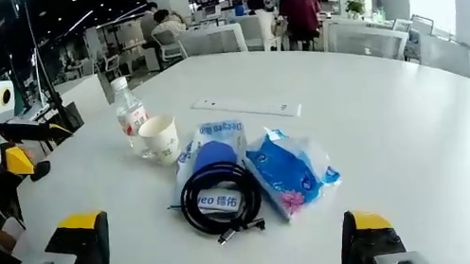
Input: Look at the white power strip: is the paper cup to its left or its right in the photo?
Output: Left.
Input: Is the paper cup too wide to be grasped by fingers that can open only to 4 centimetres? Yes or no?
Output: Yes.
